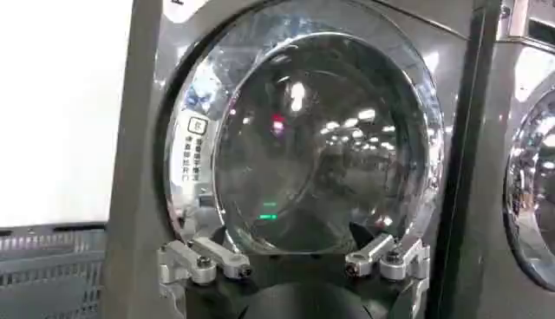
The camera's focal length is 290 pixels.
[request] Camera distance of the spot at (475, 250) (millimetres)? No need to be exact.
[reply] The depth is 641 mm.
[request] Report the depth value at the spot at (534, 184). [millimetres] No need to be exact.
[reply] I'd say 664 mm.
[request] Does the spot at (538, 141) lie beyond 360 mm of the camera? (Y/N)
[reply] Y
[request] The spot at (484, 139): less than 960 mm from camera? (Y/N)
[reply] Y
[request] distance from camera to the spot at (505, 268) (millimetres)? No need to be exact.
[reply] I'd say 660 mm.
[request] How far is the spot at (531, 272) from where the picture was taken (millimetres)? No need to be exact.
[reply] I'd estimate 675 mm.
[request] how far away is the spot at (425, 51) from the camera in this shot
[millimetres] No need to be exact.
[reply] It's roughly 602 mm from the lens.
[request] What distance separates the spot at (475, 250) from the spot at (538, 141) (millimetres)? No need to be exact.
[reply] About 293 mm.
